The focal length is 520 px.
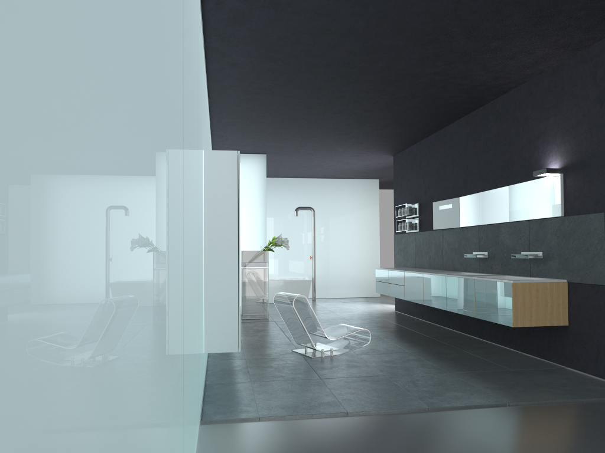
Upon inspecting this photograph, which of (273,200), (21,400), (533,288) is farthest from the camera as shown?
(273,200)

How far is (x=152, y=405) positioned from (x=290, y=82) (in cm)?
638

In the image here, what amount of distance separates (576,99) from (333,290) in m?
10.9

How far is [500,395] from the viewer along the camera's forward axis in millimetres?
5224

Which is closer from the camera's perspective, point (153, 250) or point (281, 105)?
point (153, 250)

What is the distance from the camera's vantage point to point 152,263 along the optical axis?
1379 millimetres

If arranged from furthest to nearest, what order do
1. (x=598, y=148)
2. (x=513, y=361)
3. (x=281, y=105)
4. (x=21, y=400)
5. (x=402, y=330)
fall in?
(x=402, y=330), (x=281, y=105), (x=513, y=361), (x=598, y=148), (x=21, y=400)

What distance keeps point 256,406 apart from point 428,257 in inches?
259

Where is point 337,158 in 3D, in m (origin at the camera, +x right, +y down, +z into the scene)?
(0.88, -1.98, 13.13)

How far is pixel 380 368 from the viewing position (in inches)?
255

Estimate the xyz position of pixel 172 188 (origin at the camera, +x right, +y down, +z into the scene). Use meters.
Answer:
(-0.49, -0.19, 1.98)

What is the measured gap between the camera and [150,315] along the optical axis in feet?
4.40

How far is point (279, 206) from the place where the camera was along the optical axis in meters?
16.2

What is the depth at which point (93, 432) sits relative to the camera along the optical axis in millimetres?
730

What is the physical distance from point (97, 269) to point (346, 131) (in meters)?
9.73

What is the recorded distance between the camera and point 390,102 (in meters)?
8.23

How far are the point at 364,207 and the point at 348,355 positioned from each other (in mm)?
9834

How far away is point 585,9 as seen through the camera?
5084mm

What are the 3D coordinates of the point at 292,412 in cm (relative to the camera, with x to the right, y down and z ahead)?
(-9, 158, 472)

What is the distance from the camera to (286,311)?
7.32 meters

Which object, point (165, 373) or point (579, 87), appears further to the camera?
point (579, 87)

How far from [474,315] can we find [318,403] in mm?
3170
